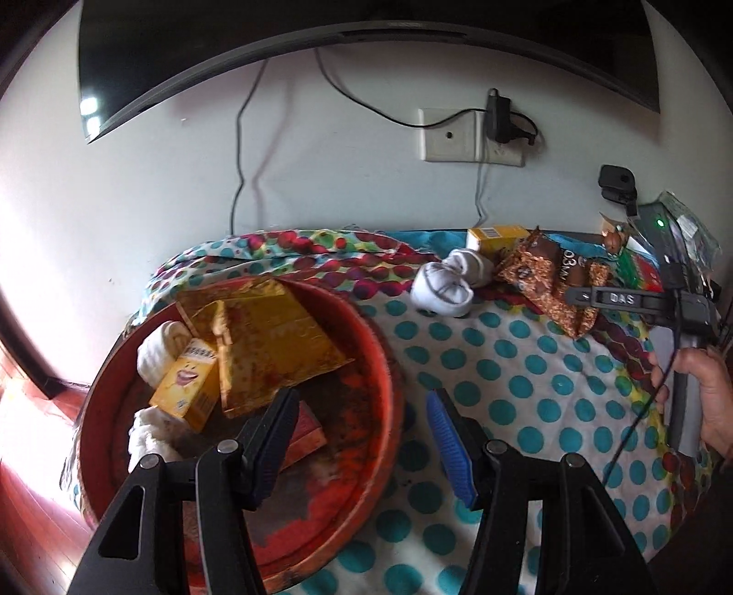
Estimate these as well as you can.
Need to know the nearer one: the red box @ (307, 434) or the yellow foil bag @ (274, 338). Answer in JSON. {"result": "red box"}
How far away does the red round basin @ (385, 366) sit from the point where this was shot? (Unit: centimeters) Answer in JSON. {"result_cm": 20.3}
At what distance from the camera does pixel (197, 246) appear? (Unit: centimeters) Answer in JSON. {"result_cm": 41.2}
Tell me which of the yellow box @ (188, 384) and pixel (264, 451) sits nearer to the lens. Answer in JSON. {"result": "pixel (264, 451)"}
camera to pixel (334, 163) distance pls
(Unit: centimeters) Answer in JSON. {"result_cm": 37.8}
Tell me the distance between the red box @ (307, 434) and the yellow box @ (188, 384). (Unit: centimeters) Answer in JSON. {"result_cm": 12.2}
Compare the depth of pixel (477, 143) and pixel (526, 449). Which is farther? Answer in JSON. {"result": "pixel (477, 143)"}
